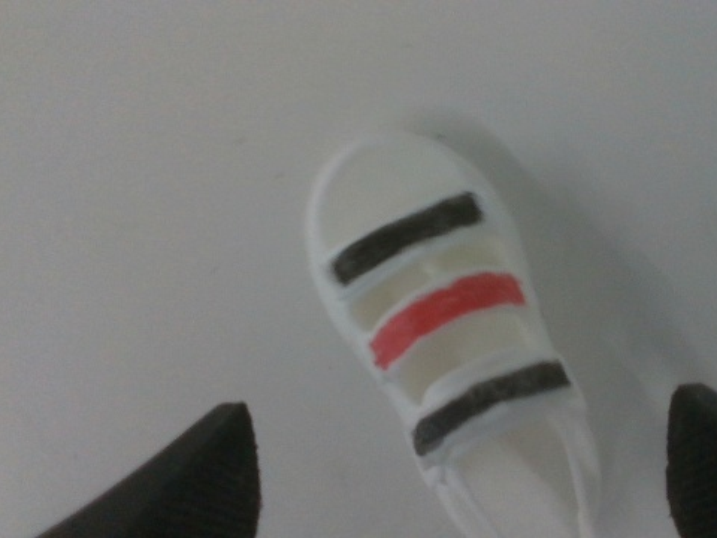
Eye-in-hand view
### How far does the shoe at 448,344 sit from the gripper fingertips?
5 centimetres

